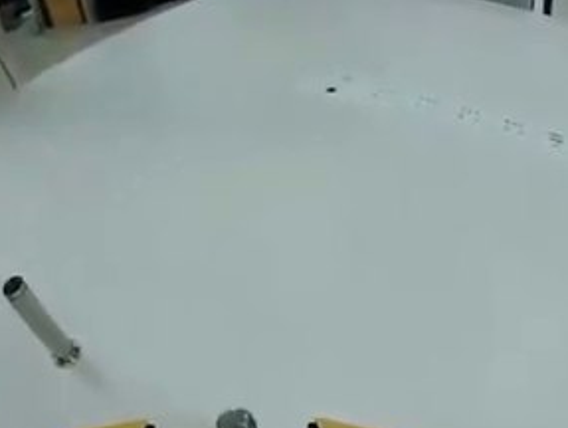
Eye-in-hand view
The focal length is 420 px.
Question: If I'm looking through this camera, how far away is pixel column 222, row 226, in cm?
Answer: 25.7

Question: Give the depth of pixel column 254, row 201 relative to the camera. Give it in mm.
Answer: 275

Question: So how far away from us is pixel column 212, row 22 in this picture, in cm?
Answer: 65.8

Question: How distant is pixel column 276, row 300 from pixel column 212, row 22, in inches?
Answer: 23.3

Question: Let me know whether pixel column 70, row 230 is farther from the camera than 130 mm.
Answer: yes

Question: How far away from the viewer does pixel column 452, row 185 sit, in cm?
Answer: 27.4

